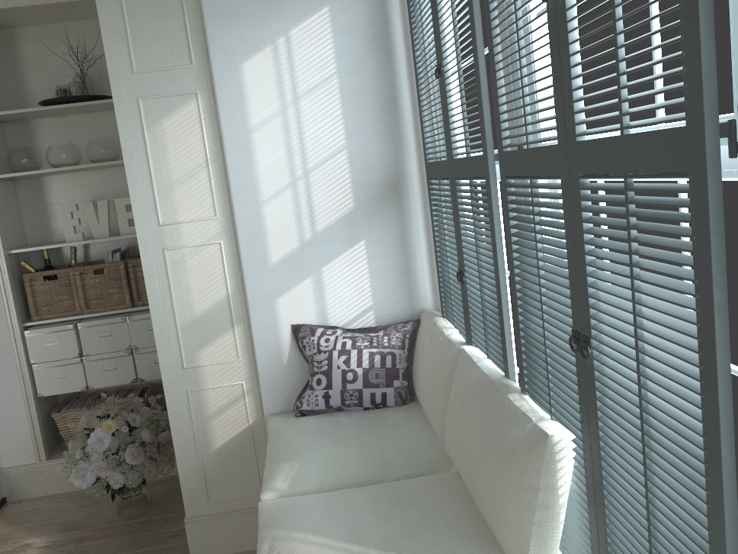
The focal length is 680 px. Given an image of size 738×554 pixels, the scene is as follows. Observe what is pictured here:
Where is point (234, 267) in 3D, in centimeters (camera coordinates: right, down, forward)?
(-56, -4, 281)

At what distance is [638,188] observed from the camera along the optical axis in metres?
1.03

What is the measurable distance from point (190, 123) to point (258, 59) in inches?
14.6

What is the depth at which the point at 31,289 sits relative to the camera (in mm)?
3742

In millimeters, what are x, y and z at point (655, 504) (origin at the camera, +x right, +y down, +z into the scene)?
(472, 375, 1119)

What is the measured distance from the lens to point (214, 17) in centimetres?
264

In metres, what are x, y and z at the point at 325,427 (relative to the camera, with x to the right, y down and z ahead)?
(-0.17, 0.57, 2.55)

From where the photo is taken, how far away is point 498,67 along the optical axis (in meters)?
1.62

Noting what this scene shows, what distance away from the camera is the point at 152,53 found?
105 inches

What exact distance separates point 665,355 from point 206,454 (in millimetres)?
2294

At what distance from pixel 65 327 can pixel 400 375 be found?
80.3 inches

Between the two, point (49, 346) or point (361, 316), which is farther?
point (49, 346)

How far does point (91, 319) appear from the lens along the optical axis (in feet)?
12.4

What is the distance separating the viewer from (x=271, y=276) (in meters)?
2.80

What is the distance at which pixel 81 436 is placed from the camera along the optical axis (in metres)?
3.26

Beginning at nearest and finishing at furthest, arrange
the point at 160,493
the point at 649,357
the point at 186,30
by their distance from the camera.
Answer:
the point at 649,357 → the point at 186,30 → the point at 160,493

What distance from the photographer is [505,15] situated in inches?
65.4

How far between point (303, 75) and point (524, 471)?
71.9 inches

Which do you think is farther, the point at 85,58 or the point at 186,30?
the point at 85,58

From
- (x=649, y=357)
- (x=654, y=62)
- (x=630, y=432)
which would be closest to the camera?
(x=654, y=62)

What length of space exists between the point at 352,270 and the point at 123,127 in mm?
1081

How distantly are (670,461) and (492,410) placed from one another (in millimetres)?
728

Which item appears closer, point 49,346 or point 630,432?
point 630,432
